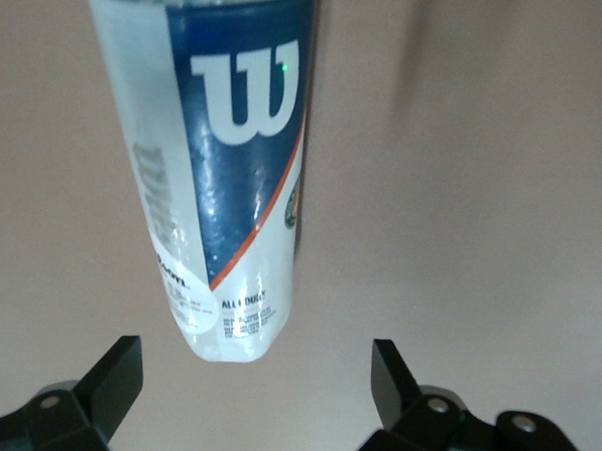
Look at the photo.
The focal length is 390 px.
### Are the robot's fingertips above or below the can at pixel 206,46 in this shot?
Below.

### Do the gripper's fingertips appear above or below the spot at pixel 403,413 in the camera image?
Above.

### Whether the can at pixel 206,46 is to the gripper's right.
No.

